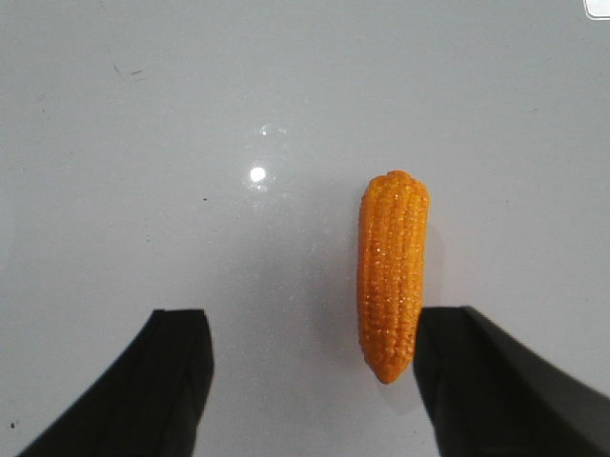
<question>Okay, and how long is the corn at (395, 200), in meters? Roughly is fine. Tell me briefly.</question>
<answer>The longest measurement of the corn at (395, 200) is around 0.14 meters.</answer>
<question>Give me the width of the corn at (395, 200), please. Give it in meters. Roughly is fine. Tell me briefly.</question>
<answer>The estimated width of the corn at (395, 200) is 0.04 meters.</answer>
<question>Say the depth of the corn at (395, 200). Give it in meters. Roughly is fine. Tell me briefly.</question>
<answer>The corn at (395, 200) lies at roughly 0.31 meters from the camera.</answer>
